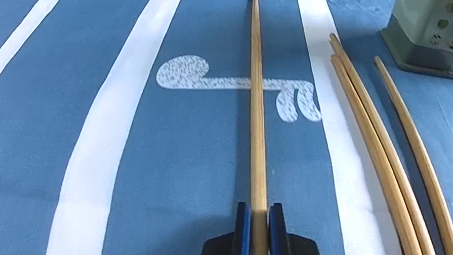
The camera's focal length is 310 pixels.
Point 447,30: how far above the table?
4.0 centimetres
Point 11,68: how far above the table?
0.0 centimetres
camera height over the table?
12.4 centimetres
